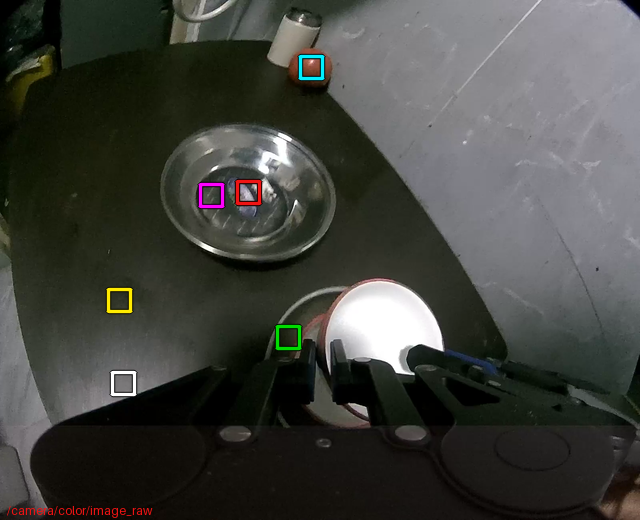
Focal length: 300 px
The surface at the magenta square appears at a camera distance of 0.258 m.
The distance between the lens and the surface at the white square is 0.174 m.
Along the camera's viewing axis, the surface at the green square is 0.244 m out.
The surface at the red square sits 0.278 m from the camera.
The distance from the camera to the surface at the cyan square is 0.377 m.
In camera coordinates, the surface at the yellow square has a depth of 0.197 m.
